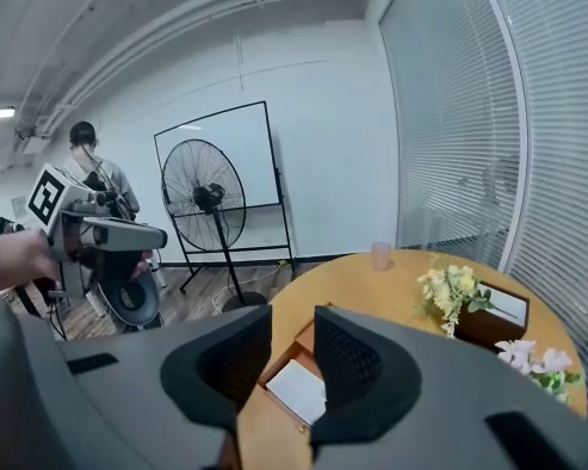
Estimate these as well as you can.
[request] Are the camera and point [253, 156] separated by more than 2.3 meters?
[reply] no
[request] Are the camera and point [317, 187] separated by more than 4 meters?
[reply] no
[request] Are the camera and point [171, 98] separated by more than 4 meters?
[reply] no
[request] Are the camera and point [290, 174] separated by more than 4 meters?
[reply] no
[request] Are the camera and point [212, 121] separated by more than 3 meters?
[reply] no
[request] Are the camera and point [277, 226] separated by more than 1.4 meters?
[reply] yes
